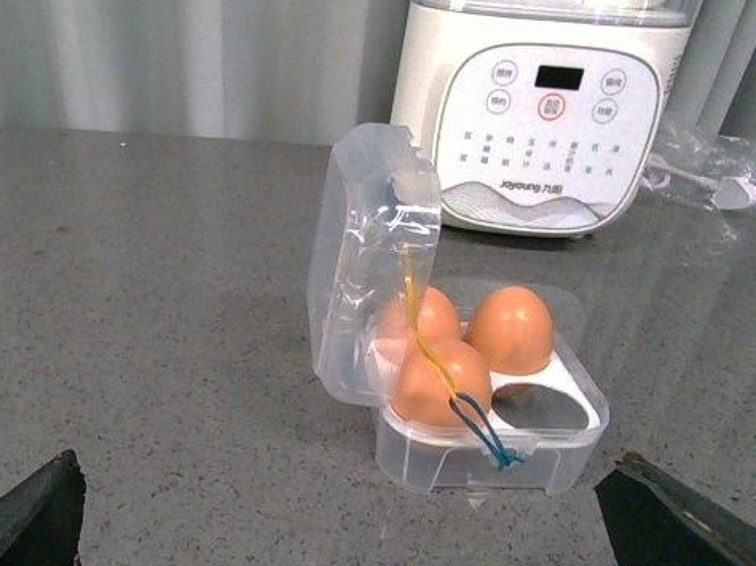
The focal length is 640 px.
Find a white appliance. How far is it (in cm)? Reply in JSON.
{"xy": [543, 55], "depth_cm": 43.3}
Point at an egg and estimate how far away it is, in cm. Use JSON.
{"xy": [418, 397], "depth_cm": 26.1}
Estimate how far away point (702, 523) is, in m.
0.081
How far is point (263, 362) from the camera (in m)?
0.355
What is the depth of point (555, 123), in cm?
45.3
